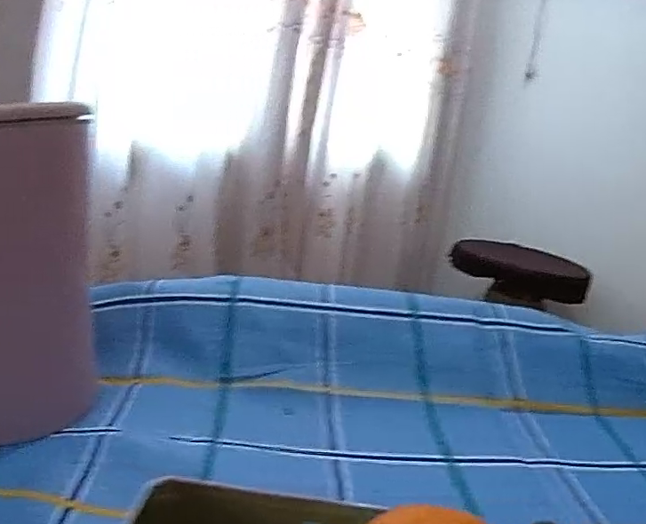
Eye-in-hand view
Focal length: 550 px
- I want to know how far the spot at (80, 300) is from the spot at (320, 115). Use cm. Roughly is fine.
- 136 cm
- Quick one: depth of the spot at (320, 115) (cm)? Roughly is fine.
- 162 cm
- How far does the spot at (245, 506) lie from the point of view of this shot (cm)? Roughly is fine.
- 22 cm
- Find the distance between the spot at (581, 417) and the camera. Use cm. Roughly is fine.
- 40 cm
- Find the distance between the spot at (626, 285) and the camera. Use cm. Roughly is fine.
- 230 cm
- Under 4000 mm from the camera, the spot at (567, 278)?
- yes
